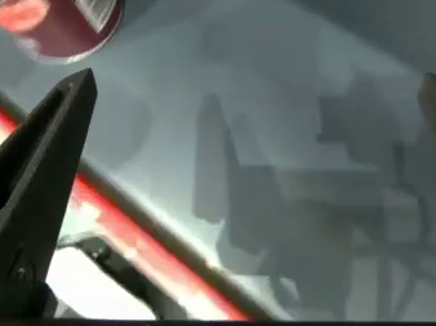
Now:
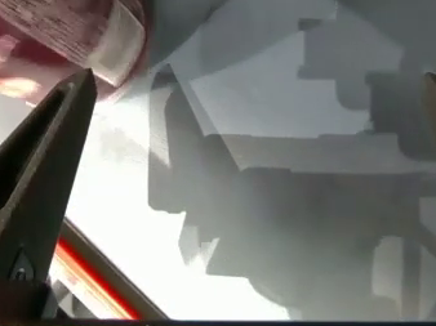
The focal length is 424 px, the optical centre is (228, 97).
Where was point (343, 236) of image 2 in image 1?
[256, 121]
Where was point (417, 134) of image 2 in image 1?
[306, 47]
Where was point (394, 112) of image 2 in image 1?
[289, 34]
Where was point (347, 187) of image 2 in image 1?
[258, 87]
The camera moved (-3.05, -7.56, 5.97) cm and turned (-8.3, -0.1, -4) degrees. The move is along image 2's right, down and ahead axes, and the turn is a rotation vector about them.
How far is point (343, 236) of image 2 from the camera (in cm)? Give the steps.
Same point in image 1: (256, 121)
Lens distortion: small
Without the rotation = (256, 121) rotated by (8.3, 0.1, 4) degrees = (257, 61)
Shift in y = 61 - 236 = -175 px
Pixels from centre = 61 - 97 = -36 px
Depth = (focal length * move down - pixels from centre * move ahead) / shift = (424 * (-7.56) - (-36) * 5.97) / (-175) = (-3205.44 - (-214.92)) / (-175) = -2990.52 / (-175) = 17.1 cm
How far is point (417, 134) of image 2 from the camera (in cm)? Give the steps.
Same point in image 1: (306, 47)
Lens distortion: small
Without the rotation = (306, 47) rotated by (8.3, 0.1, 4) degrees = (314, -11)
Shift in y = -11 - 134 = -145 px
Pixels from centre = -11 - 97 = -108 px
Depth = (focal length * move down - pixels from centre * move ahead) / shift = (424 * (-7.56) - (-108) * 5.97) / (-145) = (-3205.44 - (-644.76)) / (-145) = -2560.68 / (-145) = 17.7 cm
